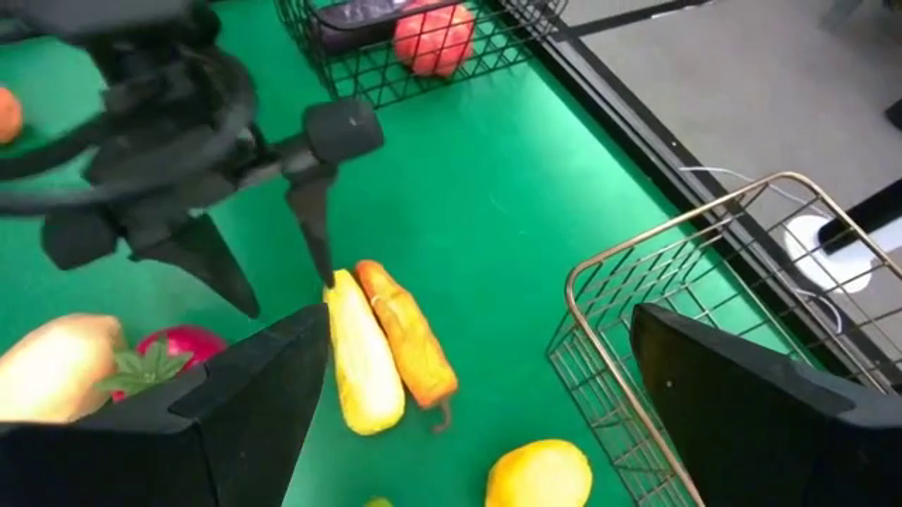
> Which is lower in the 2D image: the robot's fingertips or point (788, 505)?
point (788, 505)
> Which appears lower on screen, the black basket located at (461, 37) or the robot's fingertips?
the robot's fingertips
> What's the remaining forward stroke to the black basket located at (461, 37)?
roughly 39.7 cm
